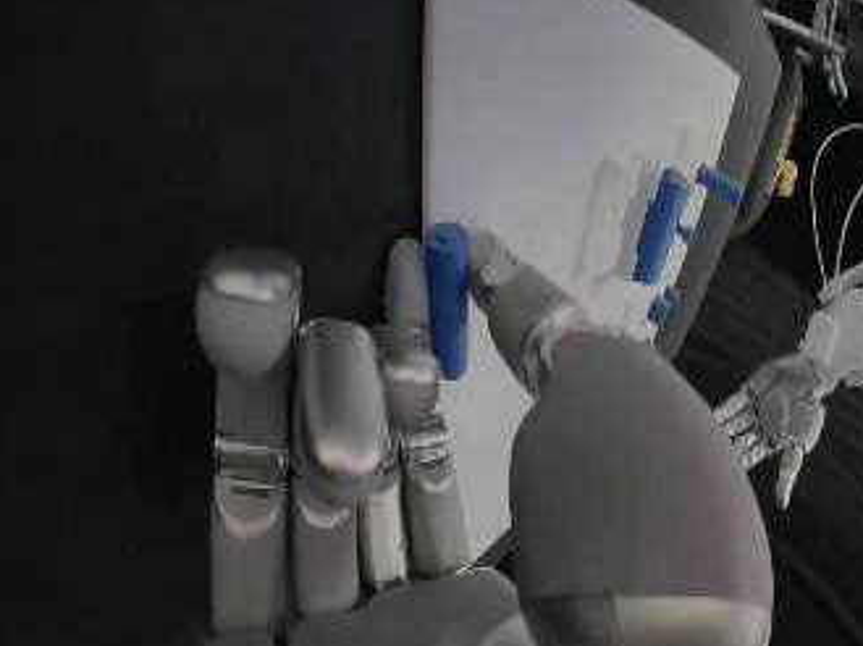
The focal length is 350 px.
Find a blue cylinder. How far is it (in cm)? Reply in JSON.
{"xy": [444, 245], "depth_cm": 11.5}
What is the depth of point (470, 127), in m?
0.11
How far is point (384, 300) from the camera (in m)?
0.12
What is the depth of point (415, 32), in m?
0.08
